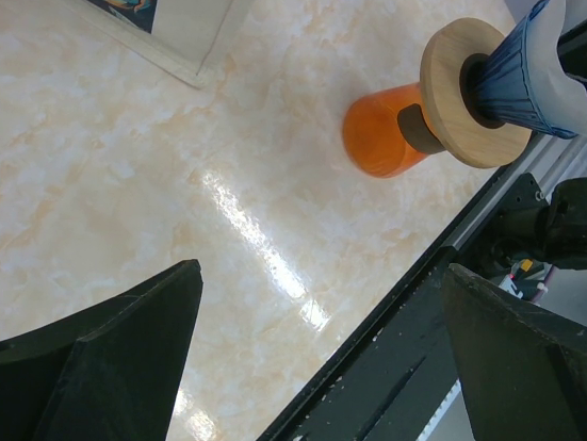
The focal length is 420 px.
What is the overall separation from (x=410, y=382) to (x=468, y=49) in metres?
0.325

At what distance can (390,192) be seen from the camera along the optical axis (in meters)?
0.447

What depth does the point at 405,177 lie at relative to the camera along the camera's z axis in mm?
459

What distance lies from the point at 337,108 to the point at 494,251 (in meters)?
0.261

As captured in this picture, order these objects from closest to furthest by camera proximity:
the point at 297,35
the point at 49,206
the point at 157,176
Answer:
1. the point at 49,206
2. the point at 157,176
3. the point at 297,35

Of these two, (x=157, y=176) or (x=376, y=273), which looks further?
(x=376, y=273)

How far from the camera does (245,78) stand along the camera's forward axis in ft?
1.260

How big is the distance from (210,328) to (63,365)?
284 millimetres

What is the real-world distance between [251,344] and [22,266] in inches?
7.21

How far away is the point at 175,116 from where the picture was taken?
35.3 cm

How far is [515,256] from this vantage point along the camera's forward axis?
481 mm

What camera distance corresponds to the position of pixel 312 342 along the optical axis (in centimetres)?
39.0

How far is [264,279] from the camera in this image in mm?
375

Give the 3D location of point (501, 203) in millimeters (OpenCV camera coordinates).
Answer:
(263, -21, 513)

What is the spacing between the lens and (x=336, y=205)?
0.415m

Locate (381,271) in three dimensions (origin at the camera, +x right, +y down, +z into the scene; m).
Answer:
(0.093, 0.053, 0.434)

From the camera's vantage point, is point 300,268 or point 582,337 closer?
point 582,337

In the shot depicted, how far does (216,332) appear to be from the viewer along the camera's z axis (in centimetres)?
35.2

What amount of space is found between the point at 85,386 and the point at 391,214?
0.394 meters

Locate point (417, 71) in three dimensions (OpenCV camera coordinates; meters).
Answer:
(0.146, -0.175, 0.481)

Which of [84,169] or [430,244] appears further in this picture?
[430,244]

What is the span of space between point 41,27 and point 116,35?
0.051m

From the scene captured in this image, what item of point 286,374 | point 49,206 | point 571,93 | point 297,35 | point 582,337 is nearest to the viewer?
point 582,337
